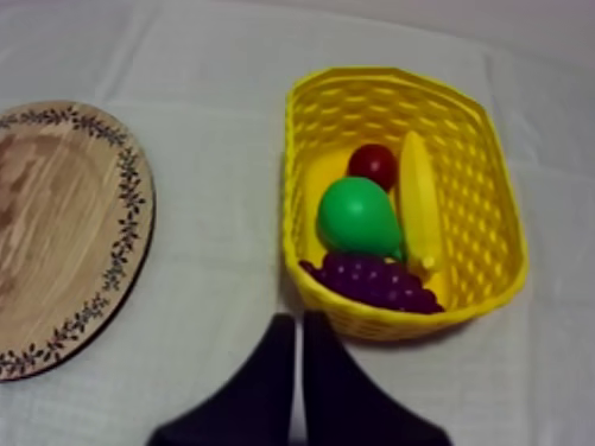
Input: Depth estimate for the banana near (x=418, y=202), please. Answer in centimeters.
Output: 39.0 cm
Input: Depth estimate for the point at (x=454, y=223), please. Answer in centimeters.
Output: 40.7 cm
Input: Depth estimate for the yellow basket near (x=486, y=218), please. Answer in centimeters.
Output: 36.3 cm
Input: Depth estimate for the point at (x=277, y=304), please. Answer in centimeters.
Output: 38.1 cm
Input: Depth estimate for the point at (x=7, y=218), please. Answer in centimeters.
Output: 39.5 cm
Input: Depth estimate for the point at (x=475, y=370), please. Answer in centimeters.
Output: 36.3 cm
